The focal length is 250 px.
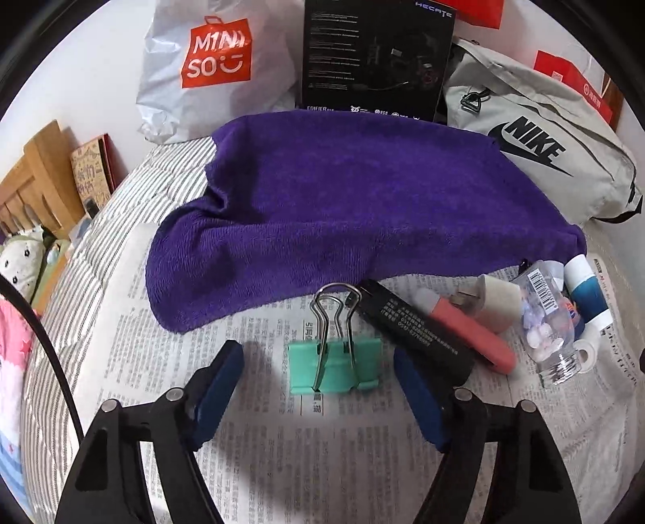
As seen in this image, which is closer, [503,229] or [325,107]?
[503,229]

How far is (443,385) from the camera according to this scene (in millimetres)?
74

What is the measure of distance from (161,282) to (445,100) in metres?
0.445

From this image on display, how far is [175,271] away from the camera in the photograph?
109 millimetres

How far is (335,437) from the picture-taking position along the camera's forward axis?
96mm

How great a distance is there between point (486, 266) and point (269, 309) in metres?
0.149

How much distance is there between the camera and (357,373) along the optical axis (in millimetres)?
106

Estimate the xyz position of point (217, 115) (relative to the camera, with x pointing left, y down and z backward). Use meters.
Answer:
(0.130, -0.212, -0.249)

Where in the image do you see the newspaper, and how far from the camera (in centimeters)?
[281,463], 8.7 centimeters

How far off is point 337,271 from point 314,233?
1.01 inches

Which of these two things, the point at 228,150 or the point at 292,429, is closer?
the point at 292,429

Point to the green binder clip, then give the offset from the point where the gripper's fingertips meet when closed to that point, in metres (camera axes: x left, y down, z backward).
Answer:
(334, 362), offset (-0.007, 0.002, 0.026)

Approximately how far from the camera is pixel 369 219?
0.570 ft

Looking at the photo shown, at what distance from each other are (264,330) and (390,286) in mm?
78

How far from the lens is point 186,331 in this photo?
122 mm

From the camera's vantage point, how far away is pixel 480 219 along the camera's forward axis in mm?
186

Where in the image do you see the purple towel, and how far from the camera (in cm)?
[363,210], 17.9 cm

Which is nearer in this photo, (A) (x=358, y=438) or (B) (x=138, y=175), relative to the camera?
(A) (x=358, y=438)

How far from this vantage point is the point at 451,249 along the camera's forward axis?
13.2 centimetres

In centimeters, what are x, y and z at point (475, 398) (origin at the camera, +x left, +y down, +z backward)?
(-5.3, 4.0, -6.4)
